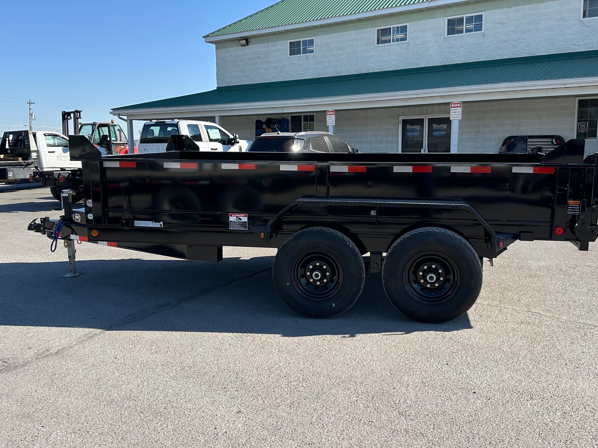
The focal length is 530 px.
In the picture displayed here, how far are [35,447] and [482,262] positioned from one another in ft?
13.5

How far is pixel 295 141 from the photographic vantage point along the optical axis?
10.7 metres

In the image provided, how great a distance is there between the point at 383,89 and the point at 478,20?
5.20 metres

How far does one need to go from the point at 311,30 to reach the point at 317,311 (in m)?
20.7

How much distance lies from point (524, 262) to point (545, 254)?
2.43 ft

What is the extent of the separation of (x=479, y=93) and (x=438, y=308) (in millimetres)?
13038

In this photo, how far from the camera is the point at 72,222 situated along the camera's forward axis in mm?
6142

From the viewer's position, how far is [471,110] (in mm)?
19265

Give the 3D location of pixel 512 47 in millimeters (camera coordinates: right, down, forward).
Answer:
(7859, -6497, 19322)

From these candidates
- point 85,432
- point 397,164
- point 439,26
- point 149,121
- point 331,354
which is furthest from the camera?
point 439,26

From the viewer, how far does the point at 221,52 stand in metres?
26.2

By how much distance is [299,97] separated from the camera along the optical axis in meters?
19.8

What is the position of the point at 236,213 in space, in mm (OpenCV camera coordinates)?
(-630, -104, 5364)

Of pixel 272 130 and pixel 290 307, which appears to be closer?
pixel 290 307

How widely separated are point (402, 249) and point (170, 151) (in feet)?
11.6

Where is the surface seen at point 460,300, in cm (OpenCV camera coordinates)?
(144, 68, 469)

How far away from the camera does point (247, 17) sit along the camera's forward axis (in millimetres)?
26524

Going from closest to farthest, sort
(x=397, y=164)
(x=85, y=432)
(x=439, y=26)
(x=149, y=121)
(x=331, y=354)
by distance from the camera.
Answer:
(x=85, y=432), (x=331, y=354), (x=397, y=164), (x=149, y=121), (x=439, y=26)

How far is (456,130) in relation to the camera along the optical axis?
16.5 m

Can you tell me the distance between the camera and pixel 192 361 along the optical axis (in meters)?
4.10

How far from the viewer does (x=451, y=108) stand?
15675 mm

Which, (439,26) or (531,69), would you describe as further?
(439,26)

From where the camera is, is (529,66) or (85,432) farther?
(529,66)
